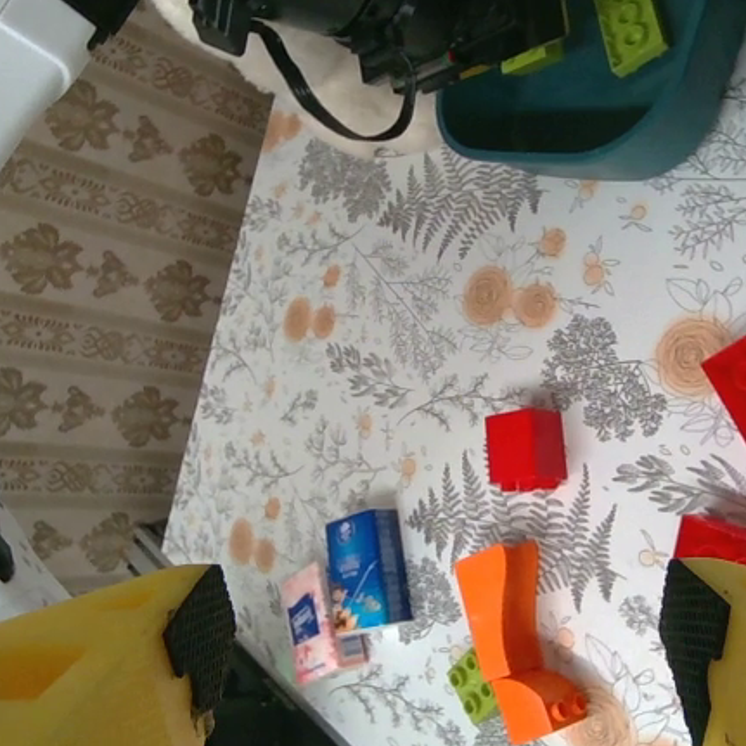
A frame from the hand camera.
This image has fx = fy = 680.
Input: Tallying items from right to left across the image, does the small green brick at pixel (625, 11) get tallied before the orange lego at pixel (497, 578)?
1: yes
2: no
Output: 1: yes
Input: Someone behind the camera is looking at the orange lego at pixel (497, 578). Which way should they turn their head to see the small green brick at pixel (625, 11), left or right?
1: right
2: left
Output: 1: right
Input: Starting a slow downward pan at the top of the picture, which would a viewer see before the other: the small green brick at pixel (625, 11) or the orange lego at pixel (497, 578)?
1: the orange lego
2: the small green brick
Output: 2: the small green brick
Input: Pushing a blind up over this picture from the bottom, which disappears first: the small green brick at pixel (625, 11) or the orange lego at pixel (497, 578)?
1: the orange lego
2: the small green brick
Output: 1: the orange lego
